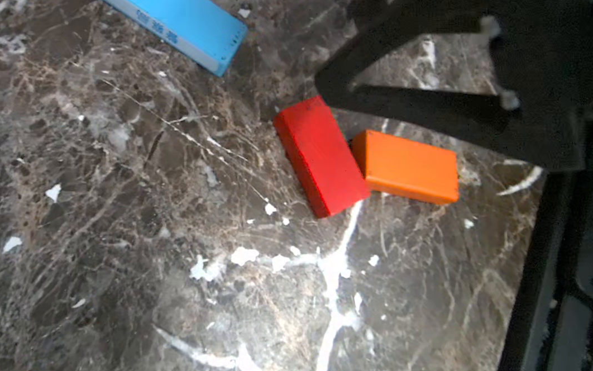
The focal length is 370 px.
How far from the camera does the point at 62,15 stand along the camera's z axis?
180mm

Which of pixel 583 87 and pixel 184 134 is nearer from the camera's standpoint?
pixel 583 87

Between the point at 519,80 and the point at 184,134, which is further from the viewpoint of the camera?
the point at 184,134

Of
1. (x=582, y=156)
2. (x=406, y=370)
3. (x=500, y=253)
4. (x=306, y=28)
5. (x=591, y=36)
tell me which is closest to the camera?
(x=591, y=36)

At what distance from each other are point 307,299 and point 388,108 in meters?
0.10

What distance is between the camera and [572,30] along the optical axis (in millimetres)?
97

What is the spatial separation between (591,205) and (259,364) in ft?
0.80

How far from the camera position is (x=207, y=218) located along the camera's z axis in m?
0.19

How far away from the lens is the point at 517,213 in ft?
0.93

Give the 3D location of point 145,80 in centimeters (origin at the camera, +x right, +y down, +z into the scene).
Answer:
(-8.3, -5.4, 19.3)

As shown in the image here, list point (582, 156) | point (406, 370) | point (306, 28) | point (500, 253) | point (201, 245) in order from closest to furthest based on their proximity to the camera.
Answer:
point (582, 156) < point (201, 245) < point (406, 370) < point (306, 28) < point (500, 253)

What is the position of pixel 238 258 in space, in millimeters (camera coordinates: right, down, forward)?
(-32, 36, 195)

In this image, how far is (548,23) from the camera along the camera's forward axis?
0.10 metres

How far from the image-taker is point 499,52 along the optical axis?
10.9cm

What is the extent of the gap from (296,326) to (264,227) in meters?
0.05

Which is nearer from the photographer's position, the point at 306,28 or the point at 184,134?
the point at 184,134

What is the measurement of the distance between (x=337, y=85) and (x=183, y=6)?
0.10m

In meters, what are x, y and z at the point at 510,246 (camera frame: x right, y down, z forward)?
(0.130, 0.036, 0.274)

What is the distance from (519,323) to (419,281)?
7.1 centimetres

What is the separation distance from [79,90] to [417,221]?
20.7cm

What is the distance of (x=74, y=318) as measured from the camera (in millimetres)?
154

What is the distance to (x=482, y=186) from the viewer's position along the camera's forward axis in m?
0.28

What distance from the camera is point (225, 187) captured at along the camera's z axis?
0.20 metres
